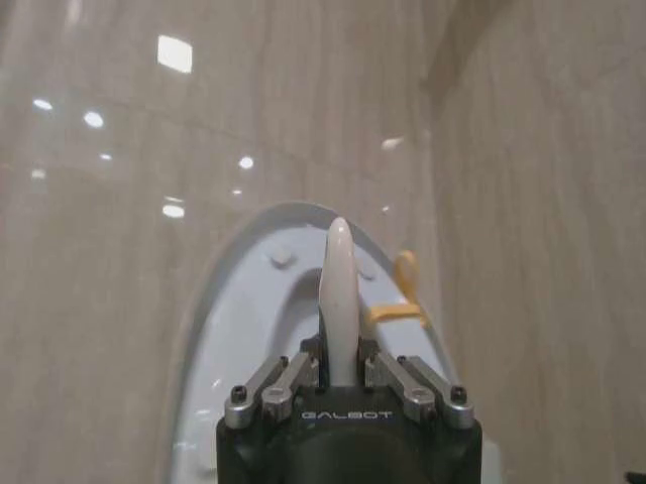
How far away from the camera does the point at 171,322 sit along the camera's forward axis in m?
0.668

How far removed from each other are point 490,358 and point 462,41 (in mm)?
741

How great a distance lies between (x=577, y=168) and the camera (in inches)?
26.41

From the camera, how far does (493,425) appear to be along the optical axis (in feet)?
2.628

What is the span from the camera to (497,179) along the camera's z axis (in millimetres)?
865

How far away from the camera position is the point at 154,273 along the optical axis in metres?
0.682

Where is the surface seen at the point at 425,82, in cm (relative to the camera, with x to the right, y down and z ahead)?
(37.0, -44.1, 119.6)

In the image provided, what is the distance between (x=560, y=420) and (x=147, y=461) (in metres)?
0.807

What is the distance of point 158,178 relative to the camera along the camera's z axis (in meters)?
0.733

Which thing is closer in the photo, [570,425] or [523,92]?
[570,425]

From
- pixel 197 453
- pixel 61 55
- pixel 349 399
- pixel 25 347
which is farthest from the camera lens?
pixel 61 55

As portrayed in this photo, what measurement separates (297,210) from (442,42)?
88.8 cm

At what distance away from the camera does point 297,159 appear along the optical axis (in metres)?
0.889

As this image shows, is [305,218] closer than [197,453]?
No

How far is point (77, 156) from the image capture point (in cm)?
67.7

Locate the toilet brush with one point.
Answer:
(336, 301)

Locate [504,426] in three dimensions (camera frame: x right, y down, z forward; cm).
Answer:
(42.7, 32.7, 76.9)

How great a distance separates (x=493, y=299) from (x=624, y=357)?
295 millimetres
